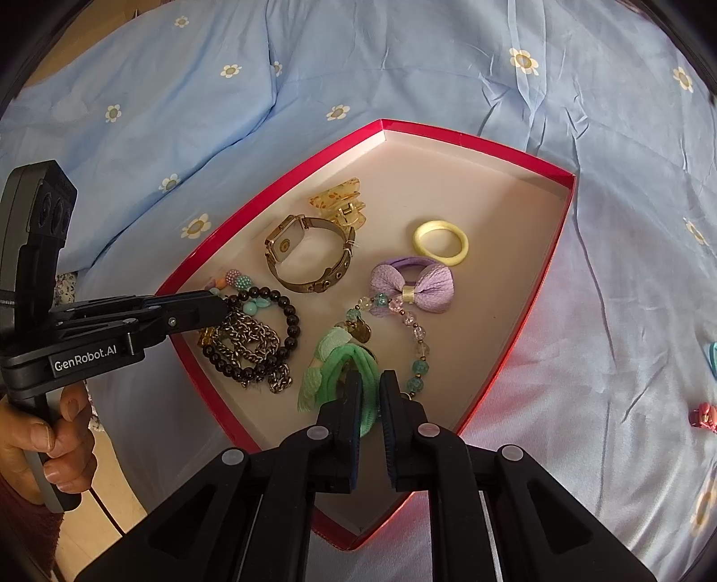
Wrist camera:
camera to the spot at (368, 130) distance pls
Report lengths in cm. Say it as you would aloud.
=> Twenty-five centimetres.
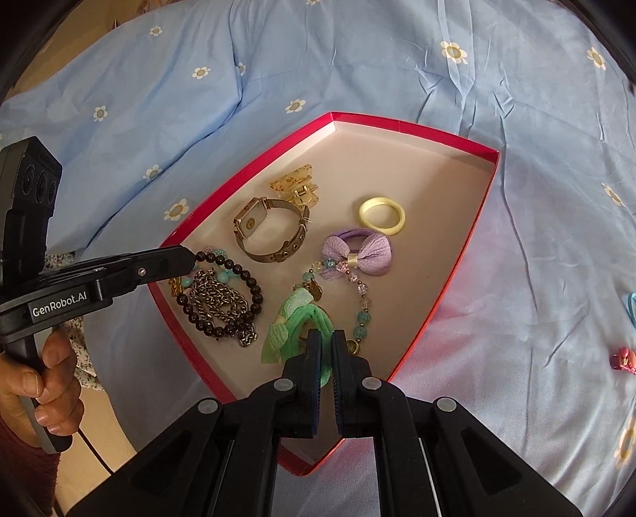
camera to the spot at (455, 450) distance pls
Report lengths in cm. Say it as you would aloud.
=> Five centimetres.
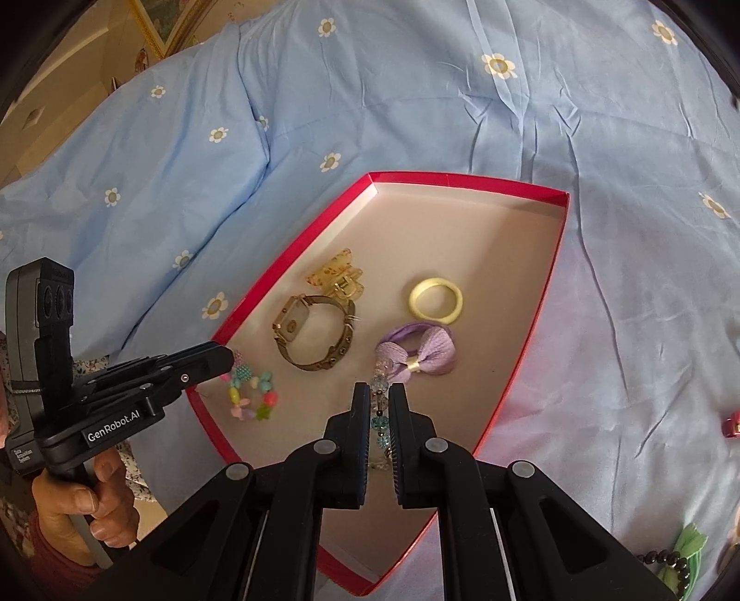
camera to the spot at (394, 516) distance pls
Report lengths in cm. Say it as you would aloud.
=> Twelve centimetres.
